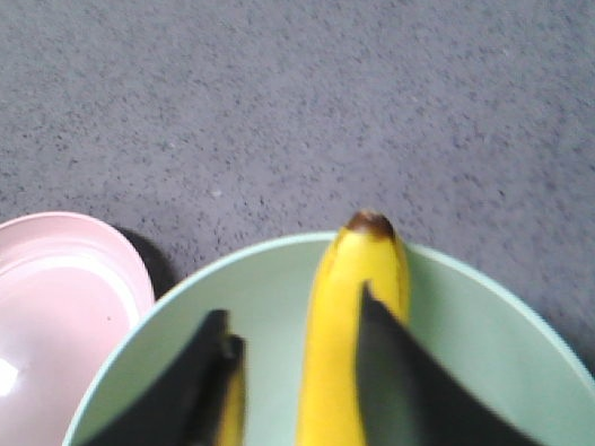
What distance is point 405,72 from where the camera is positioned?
38.3 centimetres

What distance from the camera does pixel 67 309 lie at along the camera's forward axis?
0.36 metres

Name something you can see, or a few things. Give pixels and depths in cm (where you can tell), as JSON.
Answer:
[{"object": "bowl", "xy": [470, 355], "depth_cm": 23.9}, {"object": "banana", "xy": [351, 320]}]

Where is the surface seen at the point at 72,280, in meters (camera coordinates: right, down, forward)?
(-0.147, 0.037, 0.365)

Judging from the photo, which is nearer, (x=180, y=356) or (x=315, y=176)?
(x=180, y=356)

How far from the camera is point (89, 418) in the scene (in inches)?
8.82

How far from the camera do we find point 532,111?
1.130 feet

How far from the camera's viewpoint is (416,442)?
0.07 meters

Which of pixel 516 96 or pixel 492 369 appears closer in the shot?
pixel 492 369

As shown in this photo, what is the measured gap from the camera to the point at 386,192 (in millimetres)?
343

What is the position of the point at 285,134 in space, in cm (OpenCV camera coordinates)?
(-0.9, -6.1, 38.4)

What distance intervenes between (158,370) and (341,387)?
0.283 feet

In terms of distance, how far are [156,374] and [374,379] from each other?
0.574 ft

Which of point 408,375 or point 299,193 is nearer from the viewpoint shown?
point 408,375

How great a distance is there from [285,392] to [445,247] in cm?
11.9

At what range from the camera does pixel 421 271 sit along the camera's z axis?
0.22 m

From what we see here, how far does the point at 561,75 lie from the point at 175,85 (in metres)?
0.28

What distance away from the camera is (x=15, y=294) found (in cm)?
37.3
